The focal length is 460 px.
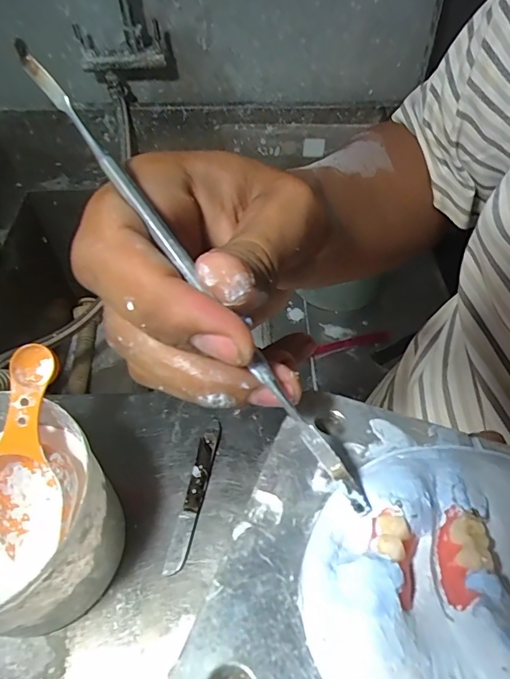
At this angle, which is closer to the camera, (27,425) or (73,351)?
(27,425)

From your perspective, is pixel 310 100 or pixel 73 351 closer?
pixel 310 100

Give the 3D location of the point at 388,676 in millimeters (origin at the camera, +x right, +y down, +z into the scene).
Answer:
(28, 71, 97)

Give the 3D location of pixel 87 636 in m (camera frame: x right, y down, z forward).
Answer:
(-0.145, 0.258, 0.396)

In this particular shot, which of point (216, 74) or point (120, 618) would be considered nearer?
point (120, 618)

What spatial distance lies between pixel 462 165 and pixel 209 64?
0.57 m

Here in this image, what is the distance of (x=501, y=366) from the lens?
235mm

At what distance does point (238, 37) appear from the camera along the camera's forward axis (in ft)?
2.35

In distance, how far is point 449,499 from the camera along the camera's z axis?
0.438 ft

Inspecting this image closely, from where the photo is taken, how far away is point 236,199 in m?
0.16

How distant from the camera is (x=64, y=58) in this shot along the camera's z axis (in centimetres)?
72.5

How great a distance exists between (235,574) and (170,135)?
78.6 cm

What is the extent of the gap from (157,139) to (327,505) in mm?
762

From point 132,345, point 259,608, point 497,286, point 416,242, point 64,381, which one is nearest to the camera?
point 259,608

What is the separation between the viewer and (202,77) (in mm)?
747

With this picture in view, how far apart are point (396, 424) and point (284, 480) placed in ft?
0.15

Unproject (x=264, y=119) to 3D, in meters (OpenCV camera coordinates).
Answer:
(0.016, -0.368, 0.764)

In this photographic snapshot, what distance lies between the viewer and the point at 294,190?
0.16 m

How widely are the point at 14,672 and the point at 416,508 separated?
42.2 centimetres

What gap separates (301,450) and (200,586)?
1.129 feet

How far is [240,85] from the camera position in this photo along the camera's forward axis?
0.77m

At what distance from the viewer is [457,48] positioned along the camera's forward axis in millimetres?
310

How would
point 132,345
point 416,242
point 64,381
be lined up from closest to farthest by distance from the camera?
point 132,345 → point 416,242 → point 64,381
